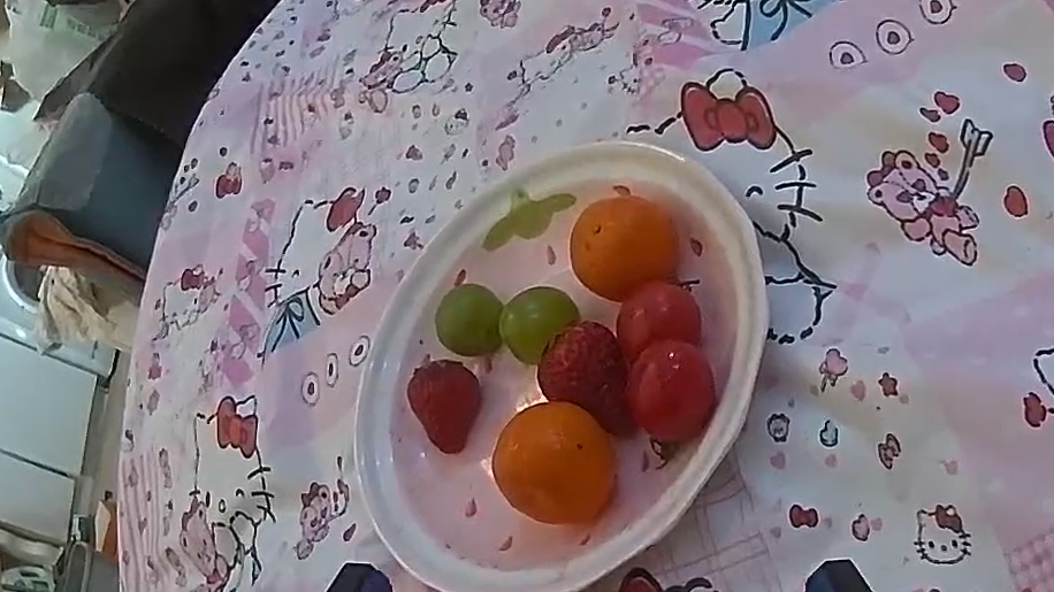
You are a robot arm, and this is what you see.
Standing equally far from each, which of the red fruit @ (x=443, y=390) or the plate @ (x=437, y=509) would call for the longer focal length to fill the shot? The red fruit
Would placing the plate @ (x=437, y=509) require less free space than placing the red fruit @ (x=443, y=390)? No
